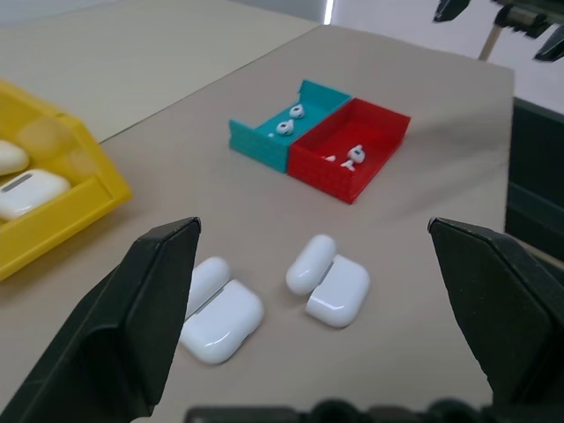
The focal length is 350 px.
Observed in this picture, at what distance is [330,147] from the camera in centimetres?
36.3

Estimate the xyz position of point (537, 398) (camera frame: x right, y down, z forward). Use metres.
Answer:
(0.047, 0.034, 0.063)

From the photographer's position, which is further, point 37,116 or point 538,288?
point 37,116

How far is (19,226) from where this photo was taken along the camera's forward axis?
0.672 ft

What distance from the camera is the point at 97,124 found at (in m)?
0.365

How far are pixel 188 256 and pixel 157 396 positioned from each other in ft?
0.111

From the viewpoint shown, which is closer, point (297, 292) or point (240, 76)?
point (297, 292)

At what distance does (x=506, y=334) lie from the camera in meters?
0.069

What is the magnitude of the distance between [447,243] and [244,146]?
26.9cm

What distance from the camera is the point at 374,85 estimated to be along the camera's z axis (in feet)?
1.667

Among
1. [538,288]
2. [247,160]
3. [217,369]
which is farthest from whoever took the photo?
[247,160]

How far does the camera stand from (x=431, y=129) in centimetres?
42.0

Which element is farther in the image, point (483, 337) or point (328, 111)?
point (328, 111)

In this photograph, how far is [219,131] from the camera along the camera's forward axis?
376 millimetres

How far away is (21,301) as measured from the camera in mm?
205

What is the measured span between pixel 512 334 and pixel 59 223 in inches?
9.64

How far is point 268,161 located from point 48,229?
186 millimetres

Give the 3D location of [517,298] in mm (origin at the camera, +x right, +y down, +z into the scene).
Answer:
(45, 16, 66)

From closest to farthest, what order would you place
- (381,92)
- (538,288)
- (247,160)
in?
(538,288)
(247,160)
(381,92)

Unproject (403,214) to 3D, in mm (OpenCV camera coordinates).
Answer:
(104, 2, 300)

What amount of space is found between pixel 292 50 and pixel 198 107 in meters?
0.261

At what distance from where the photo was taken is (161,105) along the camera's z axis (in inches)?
16.10

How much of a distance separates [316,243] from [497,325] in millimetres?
158
